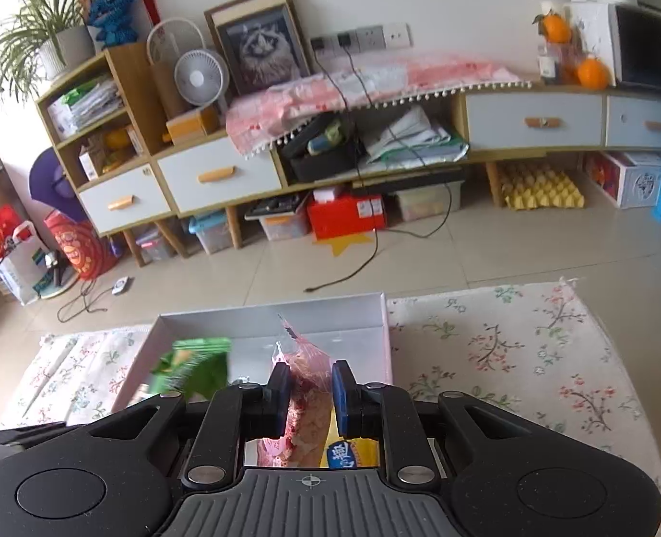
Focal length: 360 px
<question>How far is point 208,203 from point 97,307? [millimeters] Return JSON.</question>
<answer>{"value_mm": 620}</answer>
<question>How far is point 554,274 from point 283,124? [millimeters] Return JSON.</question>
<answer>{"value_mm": 819}</answer>
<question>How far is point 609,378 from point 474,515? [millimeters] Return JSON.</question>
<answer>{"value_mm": 302}</answer>
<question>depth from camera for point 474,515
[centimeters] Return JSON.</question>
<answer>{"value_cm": 4.3}</answer>
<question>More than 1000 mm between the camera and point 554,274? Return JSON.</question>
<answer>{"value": false}</answer>
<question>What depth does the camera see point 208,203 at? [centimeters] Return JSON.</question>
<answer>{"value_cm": 108.6}</answer>
